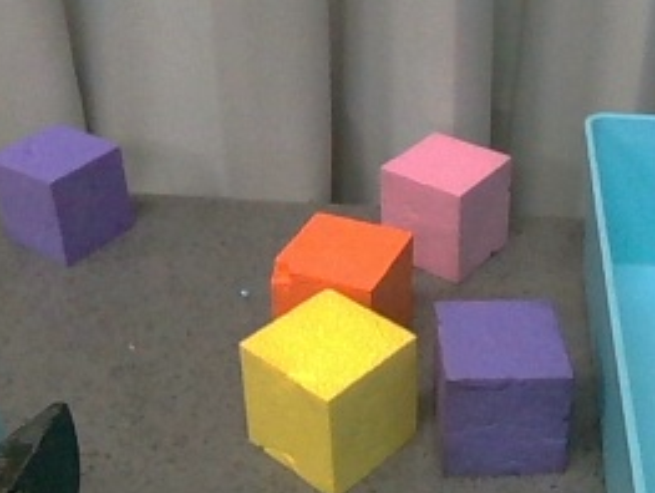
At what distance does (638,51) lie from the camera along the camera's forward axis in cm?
62.0

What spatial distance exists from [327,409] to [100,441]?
134 mm

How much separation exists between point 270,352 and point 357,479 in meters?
0.07

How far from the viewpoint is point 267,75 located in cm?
64.6

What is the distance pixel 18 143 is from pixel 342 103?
0.704 feet

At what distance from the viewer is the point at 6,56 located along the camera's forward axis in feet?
2.15

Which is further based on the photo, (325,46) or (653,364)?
(325,46)

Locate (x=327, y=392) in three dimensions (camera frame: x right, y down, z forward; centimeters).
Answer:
(0.0, 6.3, 43.3)

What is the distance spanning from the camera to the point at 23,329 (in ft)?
1.91

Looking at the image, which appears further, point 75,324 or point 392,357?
point 75,324

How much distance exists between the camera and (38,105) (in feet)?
2.21

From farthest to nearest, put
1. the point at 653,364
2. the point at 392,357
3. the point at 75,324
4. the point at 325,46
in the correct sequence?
the point at 325,46 > the point at 75,324 > the point at 653,364 > the point at 392,357

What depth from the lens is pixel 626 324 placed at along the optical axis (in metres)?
0.56

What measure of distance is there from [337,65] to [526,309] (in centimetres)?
26.7

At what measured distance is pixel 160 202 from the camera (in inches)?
27.57

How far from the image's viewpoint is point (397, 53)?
2.105 feet

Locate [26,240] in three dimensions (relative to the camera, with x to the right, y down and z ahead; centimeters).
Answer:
(-19.3, -0.5, 65.0)

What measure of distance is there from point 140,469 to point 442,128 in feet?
0.98

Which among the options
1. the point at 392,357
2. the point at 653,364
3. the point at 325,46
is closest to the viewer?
the point at 392,357

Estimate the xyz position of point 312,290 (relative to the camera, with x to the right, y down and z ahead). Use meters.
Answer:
(-0.007, 0.022, 0.510)

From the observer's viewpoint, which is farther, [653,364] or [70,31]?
[70,31]

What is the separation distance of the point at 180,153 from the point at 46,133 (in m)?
0.09

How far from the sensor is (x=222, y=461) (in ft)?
1.59
